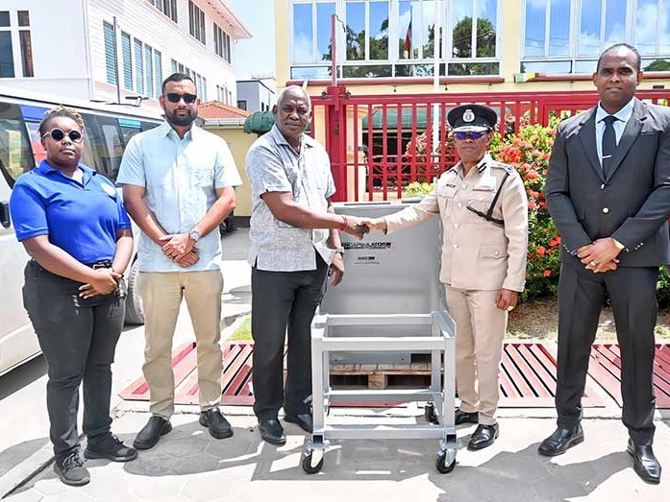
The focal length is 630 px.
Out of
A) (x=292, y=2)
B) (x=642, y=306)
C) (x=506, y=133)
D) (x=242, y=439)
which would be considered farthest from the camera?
(x=292, y=2)

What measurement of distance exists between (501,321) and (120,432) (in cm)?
236

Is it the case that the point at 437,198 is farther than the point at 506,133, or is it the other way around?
the point at 506,133

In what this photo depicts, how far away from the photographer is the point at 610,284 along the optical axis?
318 cm

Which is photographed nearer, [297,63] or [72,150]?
[72,150]

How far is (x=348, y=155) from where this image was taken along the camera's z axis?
22.0ft

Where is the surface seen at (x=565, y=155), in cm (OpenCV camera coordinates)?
(121, -50, 325)

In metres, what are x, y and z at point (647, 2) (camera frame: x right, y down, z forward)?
(8.11, -6.47, 16.04)

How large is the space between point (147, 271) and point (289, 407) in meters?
1.20

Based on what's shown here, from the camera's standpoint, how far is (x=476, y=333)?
345 centimetres

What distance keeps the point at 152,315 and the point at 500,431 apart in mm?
2138

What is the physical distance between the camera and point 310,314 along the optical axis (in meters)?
3.76

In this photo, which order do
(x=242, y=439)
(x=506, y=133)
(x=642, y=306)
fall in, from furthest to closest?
(x=506, y=133)
(x=242, y=439)
(x=642, y=306)

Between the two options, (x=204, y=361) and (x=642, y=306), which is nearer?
(x=642, y=306)

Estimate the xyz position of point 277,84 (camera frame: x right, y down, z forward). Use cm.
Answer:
(-157, -453, 1707)

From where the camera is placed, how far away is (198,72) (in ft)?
83.6

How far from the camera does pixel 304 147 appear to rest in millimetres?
3621

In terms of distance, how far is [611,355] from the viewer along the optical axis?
489 cm

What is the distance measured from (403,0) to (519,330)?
1320 centimetres

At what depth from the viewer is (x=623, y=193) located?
3053mm

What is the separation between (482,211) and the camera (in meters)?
3.38

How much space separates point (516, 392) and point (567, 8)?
14832 mm

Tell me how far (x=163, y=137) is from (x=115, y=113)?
2.83 m
